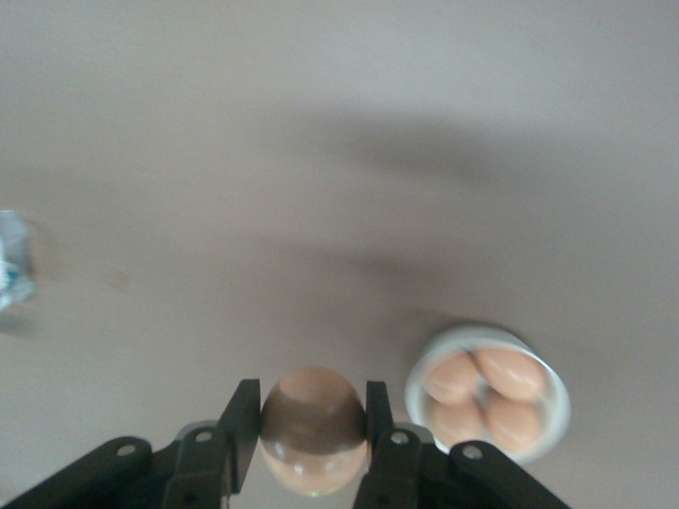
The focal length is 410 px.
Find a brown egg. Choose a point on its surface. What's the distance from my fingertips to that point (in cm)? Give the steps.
Where the fingertips would meet: at (315, 405), depth ≈ 16.4 cm
Brown egg: at (510, 371), depth ≈ 31.6 cm
Forward = object depth - fingertip depth = 31.6 - 16.4 = 15.2 cm
Right of the fingertips ≈ 14.1 cm
Down from the fingertips ≈ 3.0 cm
Distance = √(forward² + right² + down²) = √(15.2² + 14.1² + 3.0²) = 20.9 cm
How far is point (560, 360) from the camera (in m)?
0.349
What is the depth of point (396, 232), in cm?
33.9
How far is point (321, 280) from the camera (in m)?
0.367
